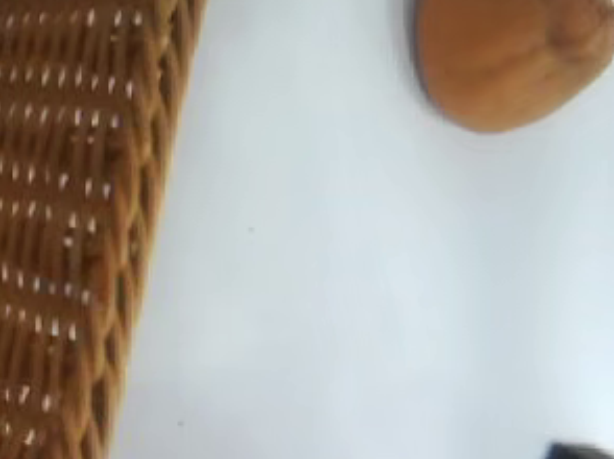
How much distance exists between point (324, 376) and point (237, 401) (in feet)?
0.15

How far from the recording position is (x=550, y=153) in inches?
20.46

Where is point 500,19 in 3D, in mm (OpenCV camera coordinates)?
(71, -78, 421)

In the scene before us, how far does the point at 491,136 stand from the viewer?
0.48m

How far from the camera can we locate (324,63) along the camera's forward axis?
15.88 inches

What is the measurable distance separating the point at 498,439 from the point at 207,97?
239 mm

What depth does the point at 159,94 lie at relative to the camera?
236mm

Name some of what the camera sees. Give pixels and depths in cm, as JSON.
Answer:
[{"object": "basket", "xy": [34, 245], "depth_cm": 23.9}]

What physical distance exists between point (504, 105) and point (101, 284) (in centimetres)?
24.9

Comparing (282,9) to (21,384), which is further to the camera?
(282,9)

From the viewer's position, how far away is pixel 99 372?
0.23 metres

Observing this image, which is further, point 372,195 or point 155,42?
point 372,195

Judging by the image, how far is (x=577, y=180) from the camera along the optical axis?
0.54 m

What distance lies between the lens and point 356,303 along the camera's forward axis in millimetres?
429

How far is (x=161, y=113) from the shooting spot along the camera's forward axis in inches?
9.26

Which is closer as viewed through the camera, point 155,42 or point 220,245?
point 155,42

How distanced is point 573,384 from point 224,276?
0.25 m

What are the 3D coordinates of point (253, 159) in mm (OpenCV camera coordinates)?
(-19, -25, 382)
